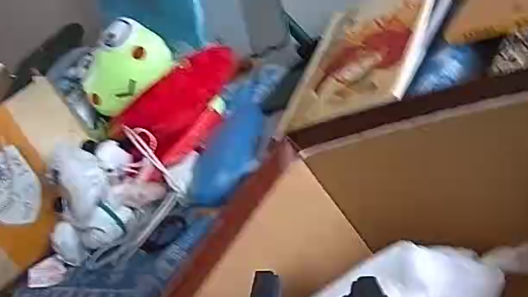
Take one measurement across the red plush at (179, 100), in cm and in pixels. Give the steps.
Actual size ≈ 6.7 cm
Endpoints: (158, 79), (197, 119)
Apparent size = √((197 − 158)² + (119 − 79)²) = 56 px
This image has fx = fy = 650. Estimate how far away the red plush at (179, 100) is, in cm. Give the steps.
Distance from the camera = focal length × actual size / apparent size = 650 × 6.7 / 56 = 77.8 cm
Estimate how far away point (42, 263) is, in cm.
72.2
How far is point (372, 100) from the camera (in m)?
0.54
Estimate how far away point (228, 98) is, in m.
0.79
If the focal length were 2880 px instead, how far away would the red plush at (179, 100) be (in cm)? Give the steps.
Distance from the camera = focal length × actual size / apparent size = 2880 × 6.7 / 56 = 344.6 cm
